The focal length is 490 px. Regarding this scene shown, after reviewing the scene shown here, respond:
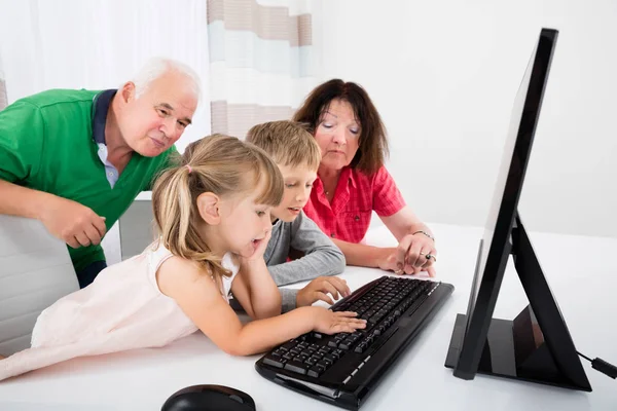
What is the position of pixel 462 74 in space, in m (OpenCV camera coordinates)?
(0.82, -0.70, 2.62)

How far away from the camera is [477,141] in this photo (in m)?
2.63

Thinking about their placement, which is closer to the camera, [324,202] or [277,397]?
[277,397]

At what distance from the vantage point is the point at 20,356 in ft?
1.96

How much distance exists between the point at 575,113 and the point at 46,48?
7.70 feet

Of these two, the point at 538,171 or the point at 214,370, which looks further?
the point at 538,171

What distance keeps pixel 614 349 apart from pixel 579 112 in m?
2.08

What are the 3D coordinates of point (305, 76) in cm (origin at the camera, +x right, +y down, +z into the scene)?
(-1, -71, 271)

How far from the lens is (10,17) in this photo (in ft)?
4.86

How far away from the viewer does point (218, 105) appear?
2.15m

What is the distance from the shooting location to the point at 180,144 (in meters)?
2.04

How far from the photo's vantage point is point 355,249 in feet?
4.03

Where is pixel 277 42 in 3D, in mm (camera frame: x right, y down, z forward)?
(-159, -824, 2482)

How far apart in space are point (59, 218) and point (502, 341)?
2.63ft

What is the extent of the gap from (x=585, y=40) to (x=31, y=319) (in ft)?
8.51

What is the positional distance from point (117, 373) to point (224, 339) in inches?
5.4

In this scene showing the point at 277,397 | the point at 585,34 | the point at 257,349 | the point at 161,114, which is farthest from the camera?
the point at 585,34

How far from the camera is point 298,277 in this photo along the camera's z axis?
40.1 inches

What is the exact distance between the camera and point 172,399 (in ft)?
1.61

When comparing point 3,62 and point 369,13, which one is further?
point 369,13

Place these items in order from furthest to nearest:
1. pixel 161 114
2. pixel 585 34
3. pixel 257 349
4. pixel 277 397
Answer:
pixel 585 34
pixel 161 114
pixel 257 349
pixel 277 397

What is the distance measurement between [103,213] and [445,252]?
955 millimetres

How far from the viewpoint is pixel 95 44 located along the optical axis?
1.73m
